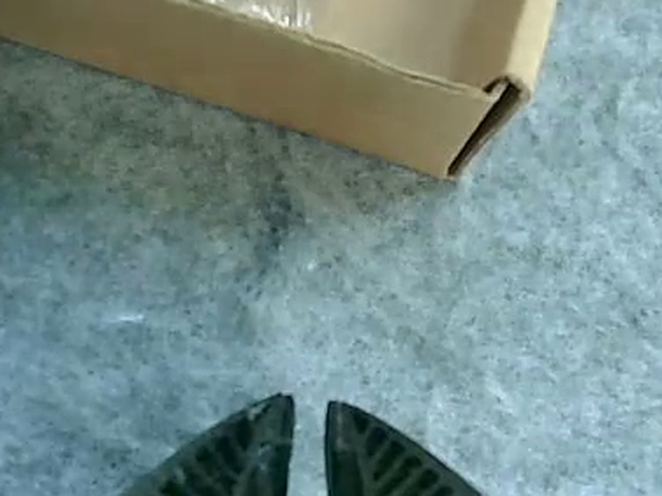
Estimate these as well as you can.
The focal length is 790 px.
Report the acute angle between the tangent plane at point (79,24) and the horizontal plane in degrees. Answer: 84 deg.
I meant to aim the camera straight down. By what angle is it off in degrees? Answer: 20 deg.
